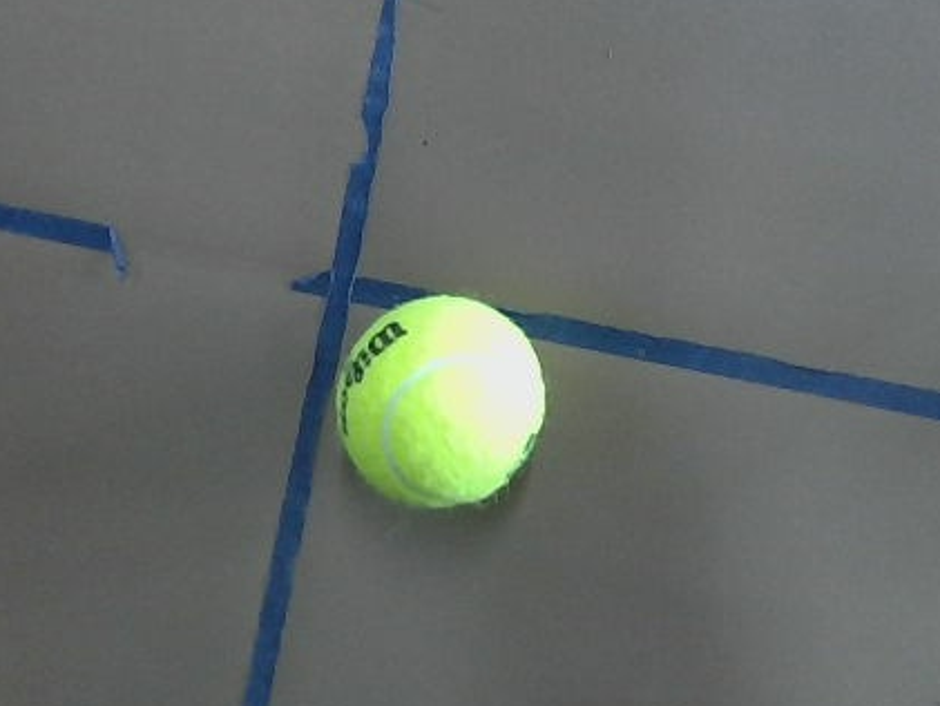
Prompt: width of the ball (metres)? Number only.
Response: 0.065

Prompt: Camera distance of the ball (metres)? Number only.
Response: 0.316

